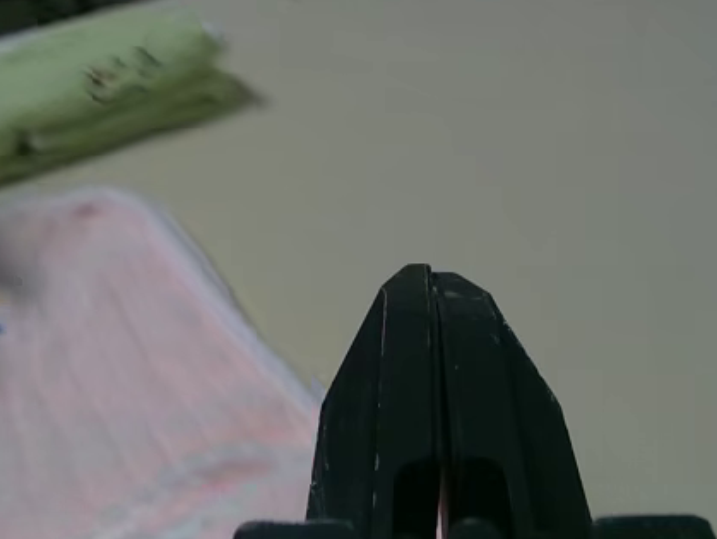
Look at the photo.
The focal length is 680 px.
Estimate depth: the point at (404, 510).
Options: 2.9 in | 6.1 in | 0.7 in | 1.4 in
2.9 in
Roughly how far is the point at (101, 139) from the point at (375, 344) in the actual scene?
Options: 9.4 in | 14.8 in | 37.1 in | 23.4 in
14.8 in
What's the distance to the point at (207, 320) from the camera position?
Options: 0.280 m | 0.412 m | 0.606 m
0.280 m
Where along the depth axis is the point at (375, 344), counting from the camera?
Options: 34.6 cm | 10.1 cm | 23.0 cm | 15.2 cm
10.1 cm
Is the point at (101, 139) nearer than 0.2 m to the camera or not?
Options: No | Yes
No
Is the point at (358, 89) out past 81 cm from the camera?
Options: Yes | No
No
